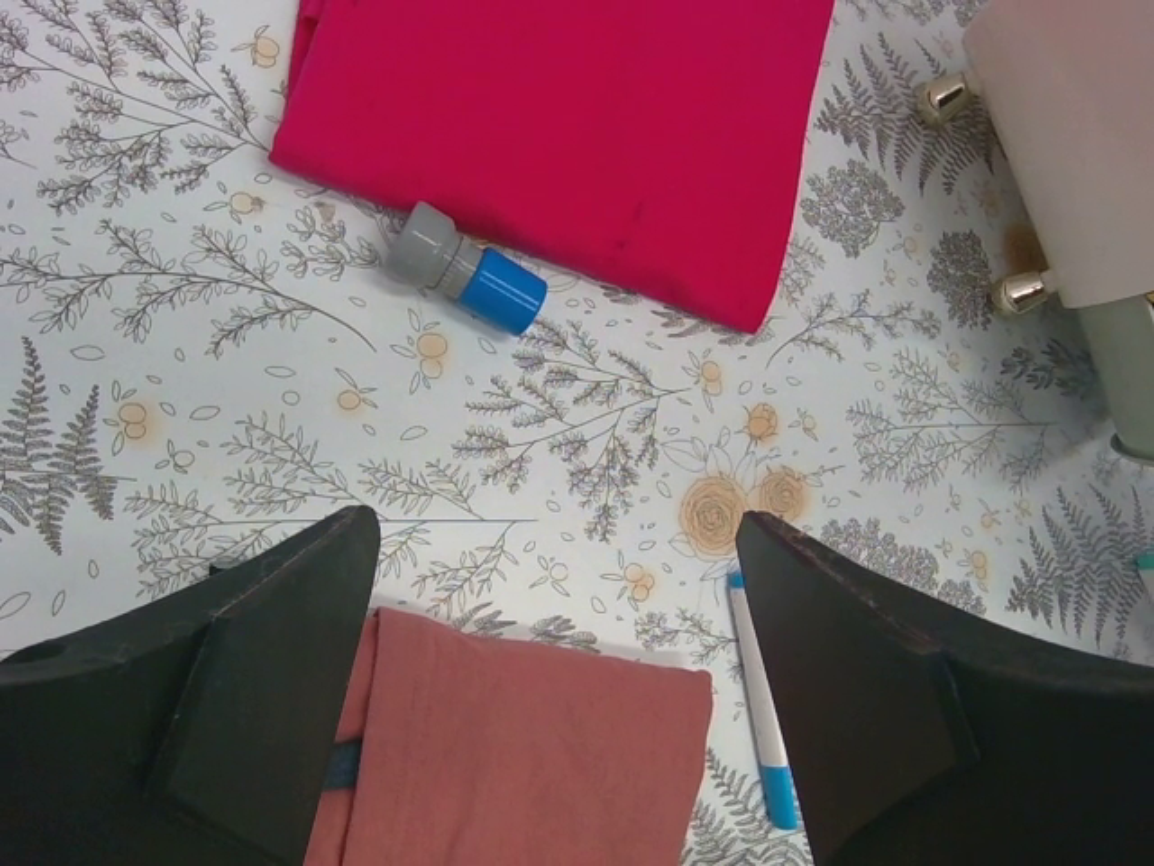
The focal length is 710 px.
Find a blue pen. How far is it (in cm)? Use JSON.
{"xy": [770, 765], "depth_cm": 33.6}
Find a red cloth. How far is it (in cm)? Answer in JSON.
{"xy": [615, 139], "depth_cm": 32.8}
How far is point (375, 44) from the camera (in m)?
0.292
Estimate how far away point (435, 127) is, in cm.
29.8
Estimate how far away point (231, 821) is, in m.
0.087
